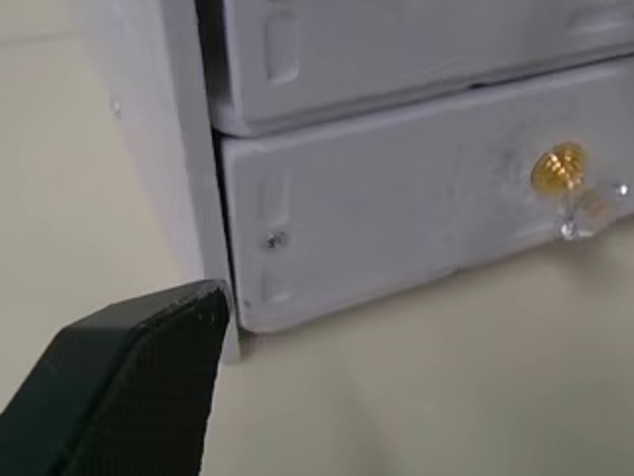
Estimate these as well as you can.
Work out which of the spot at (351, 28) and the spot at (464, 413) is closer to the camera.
The spot at (351, 28).
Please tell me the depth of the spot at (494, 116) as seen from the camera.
0.153 meters.
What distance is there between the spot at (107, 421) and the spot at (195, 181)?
0.075 meters.
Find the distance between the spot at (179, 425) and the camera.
0.082 meters.
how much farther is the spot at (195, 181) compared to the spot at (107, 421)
0.071 meters.
